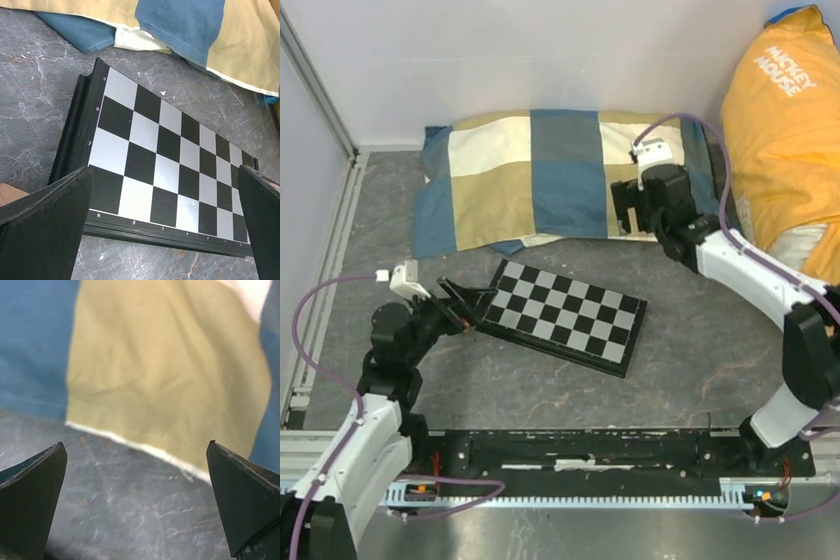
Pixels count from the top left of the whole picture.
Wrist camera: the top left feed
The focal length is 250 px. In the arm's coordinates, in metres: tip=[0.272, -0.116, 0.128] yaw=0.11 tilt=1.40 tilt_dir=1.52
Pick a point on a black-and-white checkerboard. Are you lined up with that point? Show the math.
Black-and-white checkerboard: pixel (161, 157)
Spot straight below the gripper: (75, 204)
Error right in the picture ≈ 0.070 m
Error up in the picture ≈ 0.054 m
Picture right, in the arm's axes = (cos(yaw), sin(yaw)) = (cos(0.11), sin(0.11)) = (0.994, 0.110)
Picture up, in the arm's axes = (-sin(yaw), cos(yaw)) = (-0.110, 0.994)
Move = error right * picture right + error up * picture up = 0.070 * (0.994, 0.110) + 0.054 * (-0.110, 0.994) = (0.064, 0.061) m
Goal = tip + move = (0.272, -0.116) + (0.064, 0.061) = (0.336, -0.055) m
Length of the move = sqrt(0.064^2 + 0.061^2) = 0.088 m
Lined up (within 0.02 m)? 0.088 >= 0.02, so no
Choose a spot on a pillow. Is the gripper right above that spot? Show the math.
Pillow: pixel (141, 39)
Spot straight below the gripper: (75, 204)
Error right in the picture ≈ 0.042 m
Error up in the picture ≈ 0.214 m
Picture right, in the arm's axes = (cos(yaw), sin(yaw)) = (cos(0.11), sin(0.11)) = (0.994, 0.110)
Picture up, in the arm's axes = (-sin(yaw), cos(yaw)) = (-0.110, 0.994)
Move = error right * picture right + error up * picture up = 0.042 * (0.994, 0.110) + 0.214 * (-0.110, 0.994) = (0.018, 0.217) m
Goal = tip + move = (0.272, -0.116) + (0.018, 0.217) = (0.290, 0.101) m
Length of the move = sqrt(0.018^2 + 0.217^2) = 0.218 m
Lined up (within 0.02 m)? 0.218 >= 0.02, so no
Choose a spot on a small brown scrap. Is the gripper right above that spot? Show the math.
Small brown scrap: pixel (0, 195)
Spot straight below the gripper: (75, 204)
Error right in the picture ≈ -0.064 m
Error up in the picture ≈ -0.008 m (measured parallel to the ground, though from here the point appears above the landing spot)
Picture right, in the arm's axes = (cos(yaw), sin(yaw)) = (cos(0.11), sin(0.11)) = (0.994, 0.110)
Picture up, in the arm's axes = (-sin(yaw), cos(yaw)) = (-0.110, 0.994)
Move = error right * picture right + error up * picture up = -0.064 * (0.994, 0.110) + (-0.008) * (-0.110, 0.994) = (-0.063, -0.015) m
Goal = tip + move = (0.272, -0.116) + (-0.063, -0.015) = (0.209, -0.131) m
Length of the move = sqrt((-0.063)^2 + (-0.015)^2) = 0.065 m
Lined up (within 0.02 m)? 0.065 >= 0.02, so no
